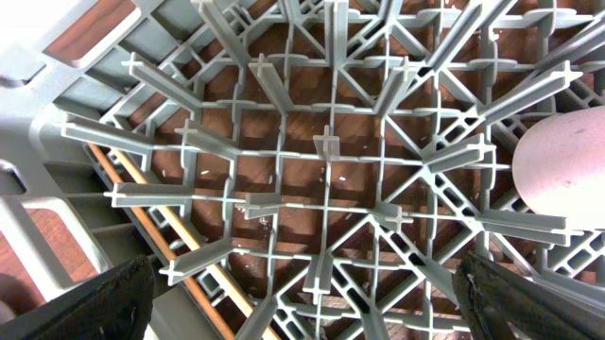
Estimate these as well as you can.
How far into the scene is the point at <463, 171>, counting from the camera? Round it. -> about 23 cm
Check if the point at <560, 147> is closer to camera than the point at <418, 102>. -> yes
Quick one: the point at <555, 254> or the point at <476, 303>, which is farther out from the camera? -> the point at <555, 254>
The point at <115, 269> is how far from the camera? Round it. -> about 8 cm
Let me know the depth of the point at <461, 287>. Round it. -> about 9 cm
